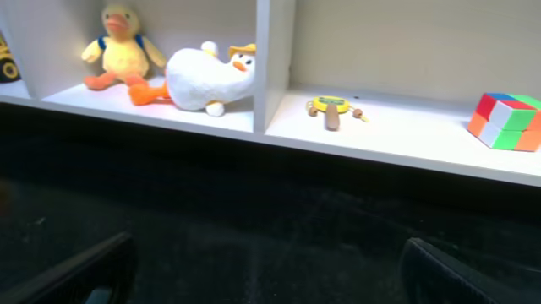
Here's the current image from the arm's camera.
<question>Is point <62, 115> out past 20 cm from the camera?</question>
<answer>Yep</answer>
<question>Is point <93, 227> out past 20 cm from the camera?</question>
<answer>Yep</answer>
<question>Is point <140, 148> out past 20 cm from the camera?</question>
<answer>Yep</answer>
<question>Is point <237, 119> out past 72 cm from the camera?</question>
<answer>Nope</answer>
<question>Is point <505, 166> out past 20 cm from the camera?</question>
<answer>Yep</answer>
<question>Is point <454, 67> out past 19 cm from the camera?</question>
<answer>Yep</answer>
